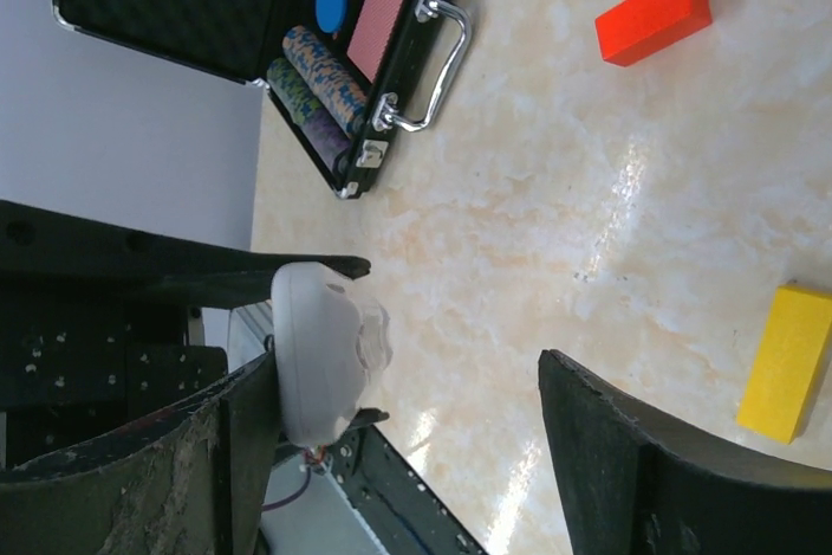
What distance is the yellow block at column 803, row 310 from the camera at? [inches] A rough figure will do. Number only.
9

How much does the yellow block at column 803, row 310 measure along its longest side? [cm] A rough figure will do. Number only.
8

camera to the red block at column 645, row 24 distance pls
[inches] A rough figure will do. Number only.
10

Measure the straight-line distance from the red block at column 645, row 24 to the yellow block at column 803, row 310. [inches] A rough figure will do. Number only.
6

